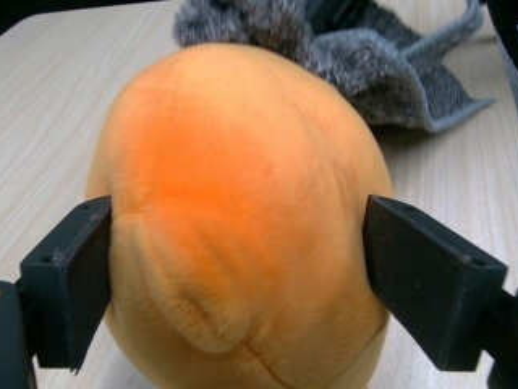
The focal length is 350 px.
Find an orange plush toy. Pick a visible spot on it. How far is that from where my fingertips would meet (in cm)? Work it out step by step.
Where the fingertips would meet: pixel (242, 214), depth ≈ 11.2 cm
Orange plush toy: pixel (235, 219), depth ≈ 7.7 cm
Ahead = object depth − fingertip depth = 7.7 − 11.2 = -3.5 cm
Right of the fingertips ≈ -0.5 cm
Down from the fingertips ≈ -0.1 cm
Straight-line distance = √(ahead² + right² + down²) = √((-3.5)² + (-0.5)² + (-0.1)²) = 3.5 cm
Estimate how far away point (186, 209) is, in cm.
7.7
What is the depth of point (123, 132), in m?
0.087
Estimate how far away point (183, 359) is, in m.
0.079
